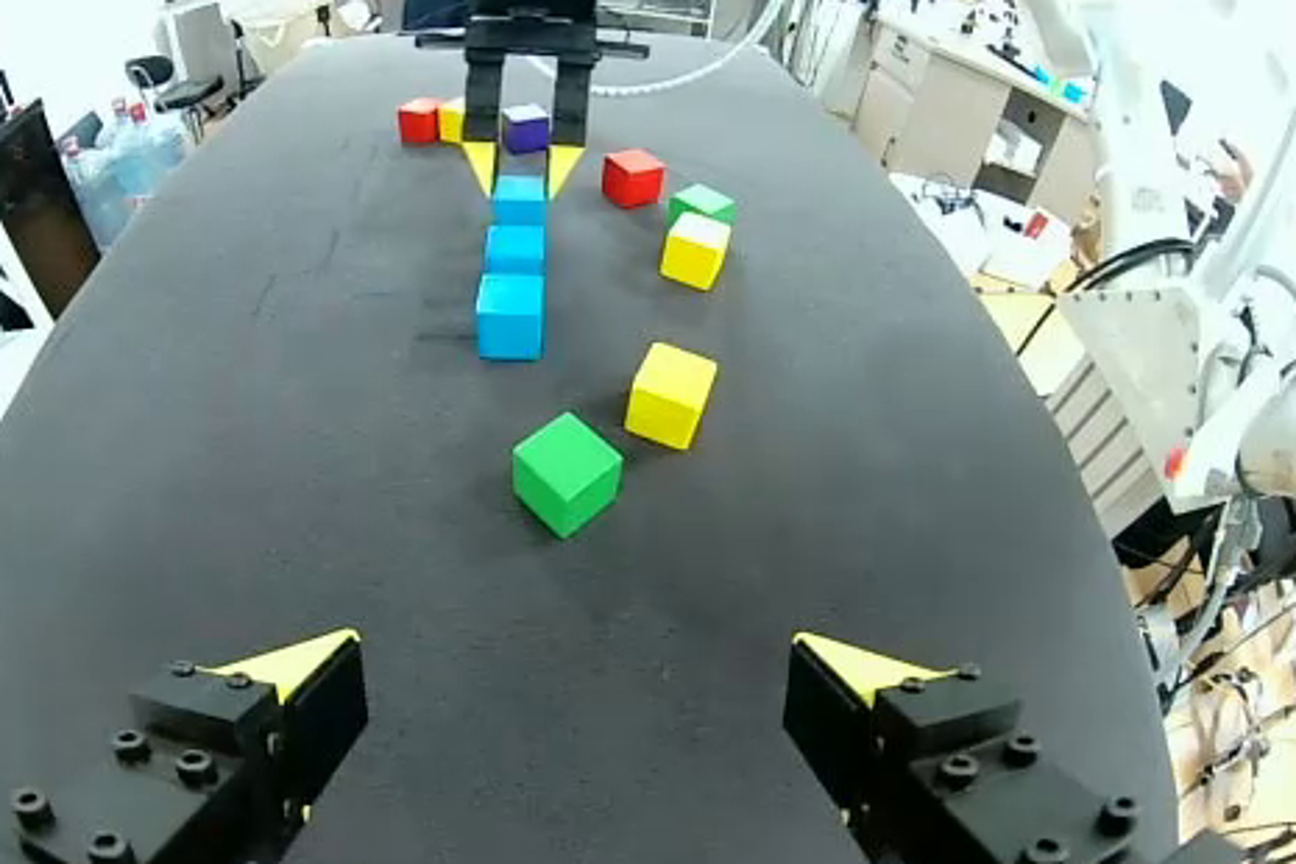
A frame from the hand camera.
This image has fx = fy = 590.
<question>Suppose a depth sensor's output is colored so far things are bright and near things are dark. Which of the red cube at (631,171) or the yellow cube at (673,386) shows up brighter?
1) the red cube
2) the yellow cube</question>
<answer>1)</answer>
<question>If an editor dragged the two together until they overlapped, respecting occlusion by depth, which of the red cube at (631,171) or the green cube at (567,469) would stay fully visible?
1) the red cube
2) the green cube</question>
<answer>2)</answer>
